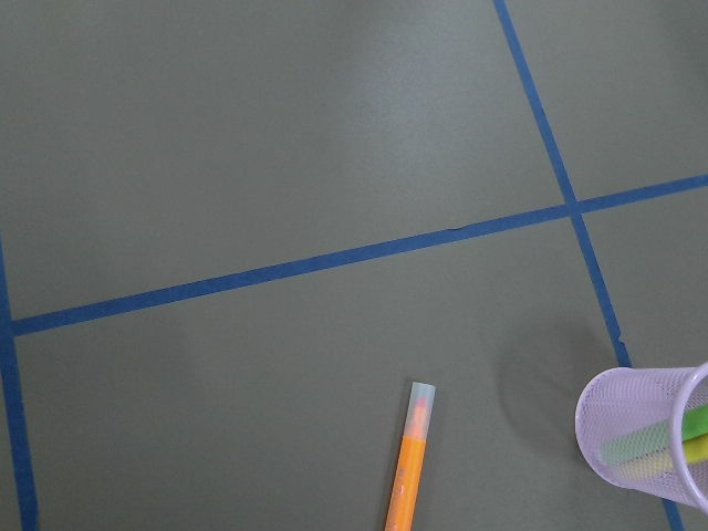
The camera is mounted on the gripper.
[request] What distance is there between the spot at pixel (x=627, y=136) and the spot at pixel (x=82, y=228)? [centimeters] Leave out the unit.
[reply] 41.9
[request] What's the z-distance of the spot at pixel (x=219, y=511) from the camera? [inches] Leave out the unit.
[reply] 12.4
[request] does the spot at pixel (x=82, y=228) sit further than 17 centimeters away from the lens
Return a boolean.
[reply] True
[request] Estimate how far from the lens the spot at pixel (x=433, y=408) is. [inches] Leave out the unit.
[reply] 13.7
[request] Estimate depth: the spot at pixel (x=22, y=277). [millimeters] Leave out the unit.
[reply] 325
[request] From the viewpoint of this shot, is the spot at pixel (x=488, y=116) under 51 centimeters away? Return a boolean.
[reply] True
